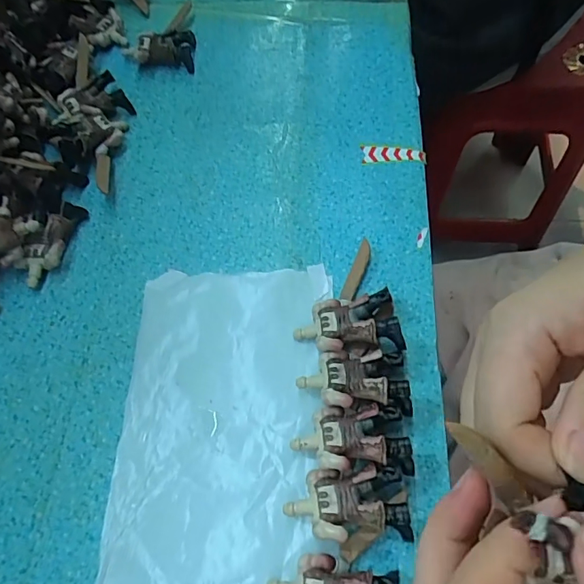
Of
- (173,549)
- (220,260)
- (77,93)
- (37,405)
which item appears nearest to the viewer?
(173,549)

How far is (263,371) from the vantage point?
0.280 metres

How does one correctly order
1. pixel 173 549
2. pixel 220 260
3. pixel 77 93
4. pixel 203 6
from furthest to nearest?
1. pixel 203 6
2. pixel 77 93
3. pixel 220 260
4. pixel 173 549

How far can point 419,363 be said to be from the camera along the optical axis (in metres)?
0.281

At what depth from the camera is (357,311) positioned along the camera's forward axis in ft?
0.909

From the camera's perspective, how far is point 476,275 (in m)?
0.462

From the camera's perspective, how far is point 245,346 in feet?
0.935

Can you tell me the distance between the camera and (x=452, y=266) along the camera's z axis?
1.573 feet

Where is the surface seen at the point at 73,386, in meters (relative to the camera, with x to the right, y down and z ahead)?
(-0.127, 0.055, 0.277)

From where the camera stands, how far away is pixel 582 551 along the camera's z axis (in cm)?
12.8

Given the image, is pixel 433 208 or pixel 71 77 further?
pixel 433 208

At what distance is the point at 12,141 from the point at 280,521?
294mm

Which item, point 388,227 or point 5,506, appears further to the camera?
point 388,227

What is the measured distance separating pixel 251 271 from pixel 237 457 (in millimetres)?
116

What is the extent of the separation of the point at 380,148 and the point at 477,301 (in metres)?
0.169

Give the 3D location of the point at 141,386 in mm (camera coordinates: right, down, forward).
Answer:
(-88, 55, 276)

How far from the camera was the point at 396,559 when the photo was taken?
9.25 inches

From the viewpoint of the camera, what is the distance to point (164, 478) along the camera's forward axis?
0.253 metres

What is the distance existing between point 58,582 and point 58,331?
0.136 m

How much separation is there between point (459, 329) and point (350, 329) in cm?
18.5

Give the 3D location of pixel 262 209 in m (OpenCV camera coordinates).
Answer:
(-0.021, -0.058, 0.330)

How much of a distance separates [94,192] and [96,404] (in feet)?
0.502
